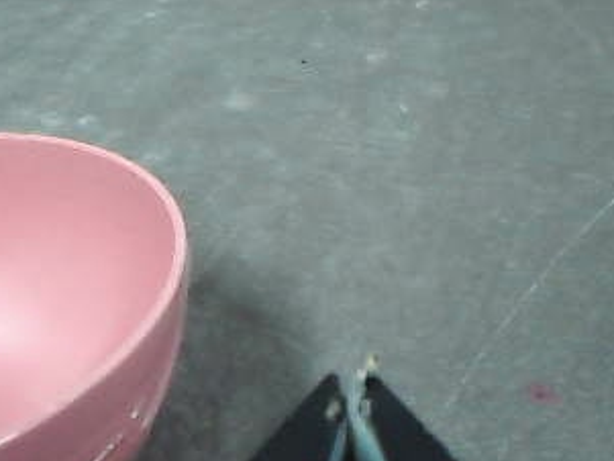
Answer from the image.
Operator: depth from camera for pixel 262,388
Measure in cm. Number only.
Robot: 30.2
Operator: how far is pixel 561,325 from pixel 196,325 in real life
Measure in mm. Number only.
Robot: 129
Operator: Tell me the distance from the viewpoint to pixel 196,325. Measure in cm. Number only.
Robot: 33.0
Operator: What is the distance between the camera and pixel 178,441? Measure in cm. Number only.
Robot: 28.6
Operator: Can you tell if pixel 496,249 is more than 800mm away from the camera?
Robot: no
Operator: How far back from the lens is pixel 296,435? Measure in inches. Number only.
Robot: 4.3
